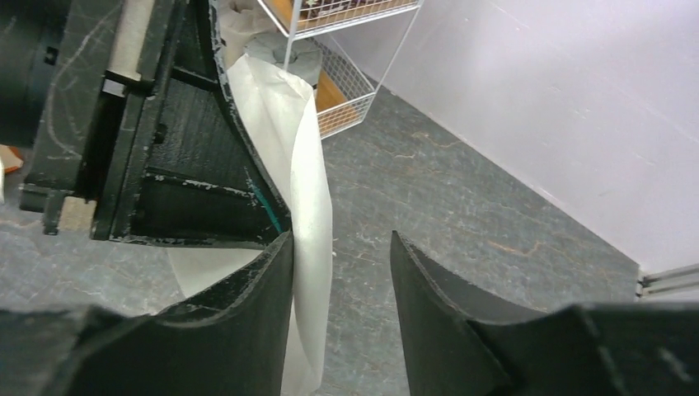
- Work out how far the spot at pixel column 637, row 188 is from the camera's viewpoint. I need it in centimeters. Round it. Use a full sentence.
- The spot at pixel column 637, row 188 appears at a camera distance of 58 centimeters.
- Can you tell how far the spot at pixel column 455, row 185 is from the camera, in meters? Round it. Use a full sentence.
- The spot at pixel column 455, row 185 sits 0.65 meters from the camera.
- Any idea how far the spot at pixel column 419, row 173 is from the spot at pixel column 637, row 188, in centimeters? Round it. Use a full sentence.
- The real-world distance between the spot at pixel column 419, row 173 and the spot at pixel column 637, row 188 is approximately 36 centimeters.
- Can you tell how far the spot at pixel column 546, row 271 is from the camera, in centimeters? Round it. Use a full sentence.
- The range from the camera to the spot at pixel column 546, row 271 is 62 centimeters.
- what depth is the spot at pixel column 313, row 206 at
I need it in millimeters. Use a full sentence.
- The range from the camera to the spot at pixel column 313, row 206 is 146 millimeters.
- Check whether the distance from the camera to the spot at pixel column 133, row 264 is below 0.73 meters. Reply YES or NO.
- YES
